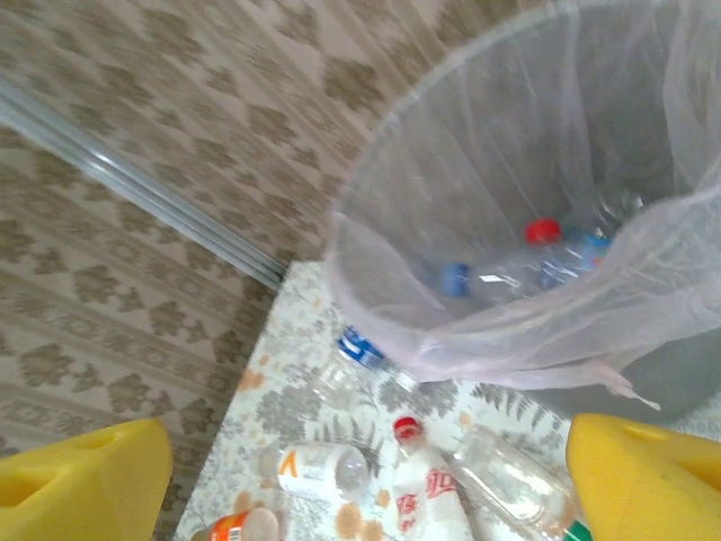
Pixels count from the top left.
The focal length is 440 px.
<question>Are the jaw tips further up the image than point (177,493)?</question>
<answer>Yes.</answer>
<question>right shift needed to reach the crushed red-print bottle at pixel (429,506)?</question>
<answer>Yes.</answer>
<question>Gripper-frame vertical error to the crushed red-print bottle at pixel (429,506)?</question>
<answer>Down: 12.6 inches.</answer>
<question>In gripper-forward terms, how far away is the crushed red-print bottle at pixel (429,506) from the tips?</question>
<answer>8.7 inches.</answer>
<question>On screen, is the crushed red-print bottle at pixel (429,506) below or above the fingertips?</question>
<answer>Below.</answer>
